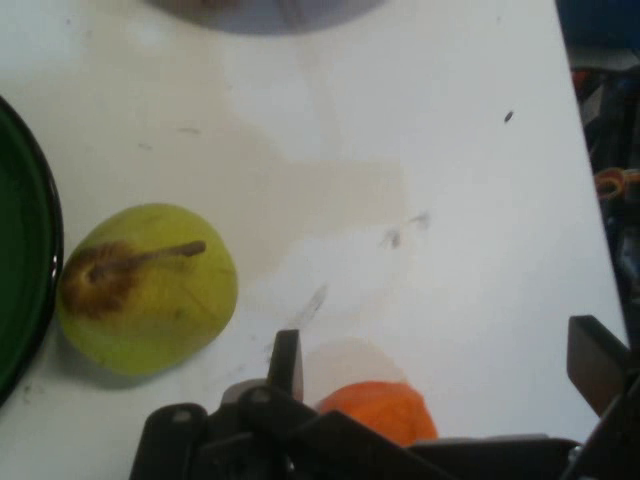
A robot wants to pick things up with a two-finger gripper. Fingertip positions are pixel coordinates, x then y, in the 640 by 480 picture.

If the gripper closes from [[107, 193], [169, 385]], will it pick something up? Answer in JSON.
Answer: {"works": false, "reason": "slips"}

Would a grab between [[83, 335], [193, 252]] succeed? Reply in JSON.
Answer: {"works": false, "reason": "too_narrow"}

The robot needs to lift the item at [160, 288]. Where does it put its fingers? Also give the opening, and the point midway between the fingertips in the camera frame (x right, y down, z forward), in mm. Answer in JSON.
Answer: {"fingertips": [[50, 362], [221, 229]], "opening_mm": 86, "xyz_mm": [-75, 22, 253]}

